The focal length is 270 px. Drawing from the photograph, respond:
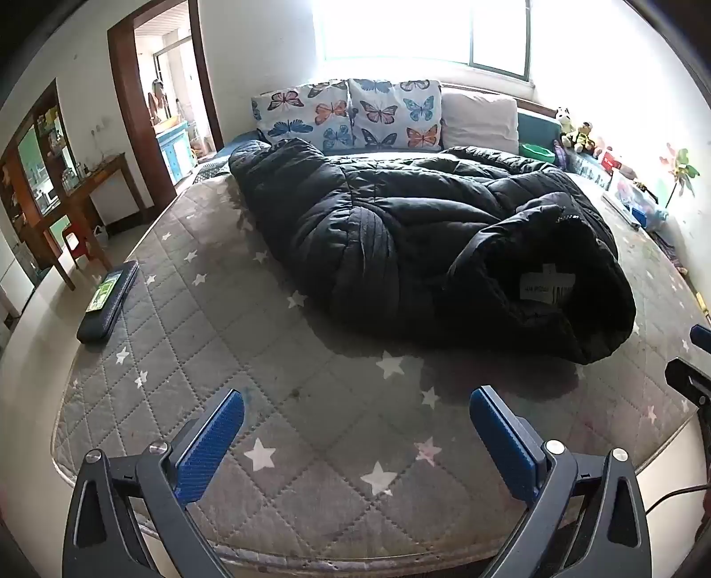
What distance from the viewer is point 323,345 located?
20.9cm

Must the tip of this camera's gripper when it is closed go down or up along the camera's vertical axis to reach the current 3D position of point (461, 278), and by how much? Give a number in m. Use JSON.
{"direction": "up", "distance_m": 0.054}

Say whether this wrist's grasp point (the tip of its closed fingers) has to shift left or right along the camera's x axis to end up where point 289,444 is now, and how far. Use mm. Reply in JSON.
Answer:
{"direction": "left", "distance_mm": 44}

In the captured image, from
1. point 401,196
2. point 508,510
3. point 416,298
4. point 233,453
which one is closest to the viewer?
point 508,510

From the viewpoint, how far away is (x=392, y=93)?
1251mm

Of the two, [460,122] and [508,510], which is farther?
[460,122]

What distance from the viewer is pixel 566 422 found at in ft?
0.483

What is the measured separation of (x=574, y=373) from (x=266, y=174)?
389mm

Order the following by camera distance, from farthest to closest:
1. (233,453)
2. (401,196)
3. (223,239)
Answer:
(223,239) > (401,196) > (233,453)

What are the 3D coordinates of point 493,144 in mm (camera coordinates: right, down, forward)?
(896, -1079, 1398)

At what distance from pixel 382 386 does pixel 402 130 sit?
5.482 ft

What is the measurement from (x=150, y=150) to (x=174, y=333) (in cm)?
243.3

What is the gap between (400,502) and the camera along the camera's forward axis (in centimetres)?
13.2

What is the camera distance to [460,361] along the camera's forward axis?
0.192 metres

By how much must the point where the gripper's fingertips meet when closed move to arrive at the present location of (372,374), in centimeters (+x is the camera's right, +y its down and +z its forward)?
(1.1, 1.2, 6.0)

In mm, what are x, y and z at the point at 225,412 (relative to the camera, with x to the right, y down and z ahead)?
(-52, 41, 94)

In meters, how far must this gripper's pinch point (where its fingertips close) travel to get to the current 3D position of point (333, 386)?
0.061

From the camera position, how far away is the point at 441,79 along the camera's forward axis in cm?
159.8

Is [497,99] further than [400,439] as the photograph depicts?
Yes

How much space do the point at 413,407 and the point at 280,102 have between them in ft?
5.819

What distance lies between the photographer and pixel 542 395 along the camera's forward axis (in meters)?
0.165

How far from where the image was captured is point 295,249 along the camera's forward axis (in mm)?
243

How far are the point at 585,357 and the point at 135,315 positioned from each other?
442mm

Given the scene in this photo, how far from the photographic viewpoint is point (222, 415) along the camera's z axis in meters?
0.092

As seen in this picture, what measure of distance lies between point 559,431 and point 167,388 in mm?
313

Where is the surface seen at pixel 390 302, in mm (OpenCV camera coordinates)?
(25, -4, 201)
